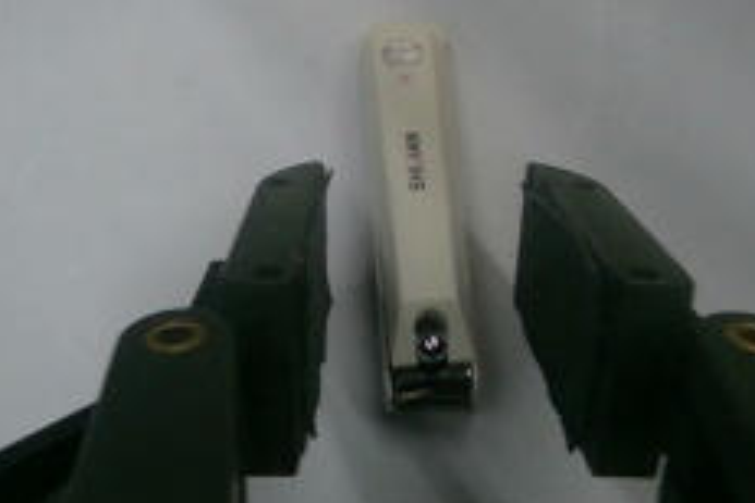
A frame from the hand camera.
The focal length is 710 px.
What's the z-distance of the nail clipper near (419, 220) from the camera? Roughly 110 mm from the viewpoint.
